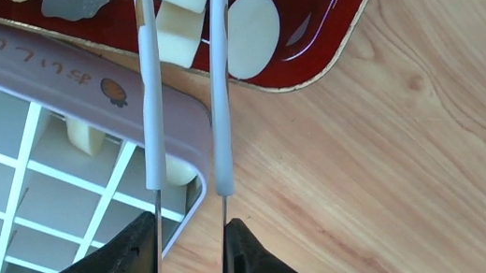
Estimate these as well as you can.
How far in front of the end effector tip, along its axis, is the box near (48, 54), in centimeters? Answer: 9.2 centimeters
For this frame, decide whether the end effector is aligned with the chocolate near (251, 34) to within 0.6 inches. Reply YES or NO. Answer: NO
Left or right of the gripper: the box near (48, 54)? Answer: left
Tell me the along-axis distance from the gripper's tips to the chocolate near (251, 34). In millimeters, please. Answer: 89 millimeters
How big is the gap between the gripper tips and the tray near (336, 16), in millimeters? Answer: 124 millimeters
